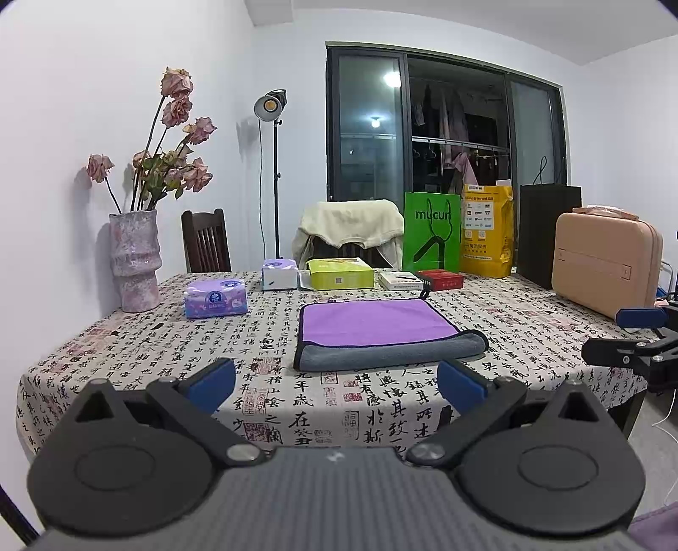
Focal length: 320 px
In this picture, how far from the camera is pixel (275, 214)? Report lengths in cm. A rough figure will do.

about 212cm

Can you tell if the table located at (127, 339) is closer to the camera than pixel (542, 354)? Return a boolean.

false

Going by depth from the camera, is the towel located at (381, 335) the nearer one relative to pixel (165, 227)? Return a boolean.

true

